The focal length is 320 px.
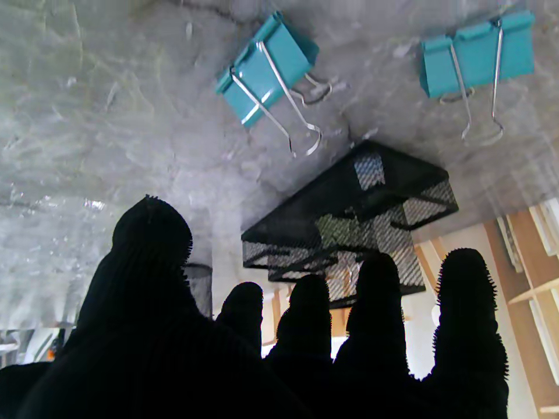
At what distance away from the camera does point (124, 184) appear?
260 mm

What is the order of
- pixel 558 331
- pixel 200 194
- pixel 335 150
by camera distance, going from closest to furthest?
1. pixel 335 150
2. pixel 200 194
3. pixel 558 331

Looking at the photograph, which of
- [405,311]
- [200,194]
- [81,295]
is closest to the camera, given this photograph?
[200,194]

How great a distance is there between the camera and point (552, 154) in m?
0.267

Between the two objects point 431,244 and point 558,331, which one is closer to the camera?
point 558,331

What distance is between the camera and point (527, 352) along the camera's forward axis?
1.082 ft

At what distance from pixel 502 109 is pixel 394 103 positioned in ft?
0.266

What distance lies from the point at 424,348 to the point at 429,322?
0.036 m

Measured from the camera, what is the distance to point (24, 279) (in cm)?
46.8

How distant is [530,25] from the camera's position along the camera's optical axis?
0.141 m

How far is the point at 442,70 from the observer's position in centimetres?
15.6

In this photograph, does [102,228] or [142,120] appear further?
[102,228]

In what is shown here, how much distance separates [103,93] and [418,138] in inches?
8.07

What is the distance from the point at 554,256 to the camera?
1.134 ft

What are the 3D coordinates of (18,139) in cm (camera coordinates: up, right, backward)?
(4.2, -15.7, -20.3)

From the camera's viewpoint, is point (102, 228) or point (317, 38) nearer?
point (317, 38)

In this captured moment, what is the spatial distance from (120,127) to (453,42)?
19.0 cm

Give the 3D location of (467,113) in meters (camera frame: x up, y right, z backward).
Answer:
(0.066, 0.129, -0.209)

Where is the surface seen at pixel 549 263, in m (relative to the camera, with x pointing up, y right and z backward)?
(-0.064, 0.316, -0.347)

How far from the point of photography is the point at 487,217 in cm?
40.2

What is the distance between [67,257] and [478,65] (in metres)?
0.451

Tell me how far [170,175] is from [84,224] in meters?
0.132

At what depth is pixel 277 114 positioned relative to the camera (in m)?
0.198
